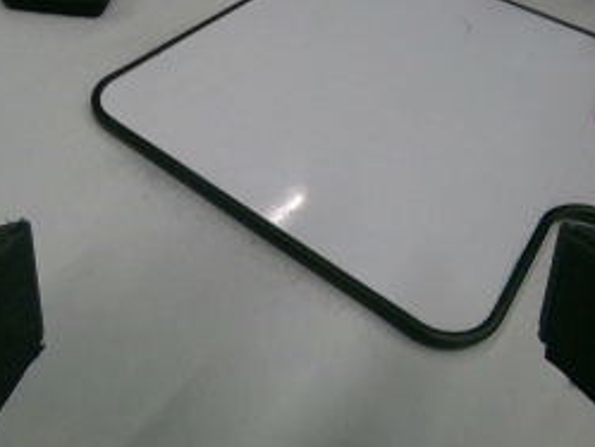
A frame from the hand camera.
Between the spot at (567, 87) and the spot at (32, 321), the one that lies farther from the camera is the spot at (567, 87).
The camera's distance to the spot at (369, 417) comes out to 13.0 cm.
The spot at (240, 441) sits 12.1 cm from the camera.
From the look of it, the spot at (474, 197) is 18.1 cm from the camera.
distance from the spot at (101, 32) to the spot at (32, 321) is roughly 17.4 cm
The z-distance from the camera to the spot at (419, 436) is 12.9 cm.
